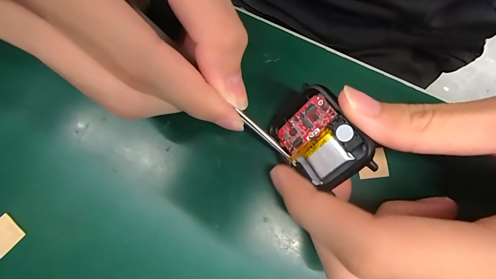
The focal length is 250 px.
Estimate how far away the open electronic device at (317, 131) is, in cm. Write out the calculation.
Edges: (302, 86), (375, 170)
Real size ≈ 5.2 cm
Size in the image = √((375 − 302)² + (170 − 86)²) = 111 px
Depth = focal length × real size ÷ size in the image = 250 × 5.2 ÷ 111 = 11.7 cm
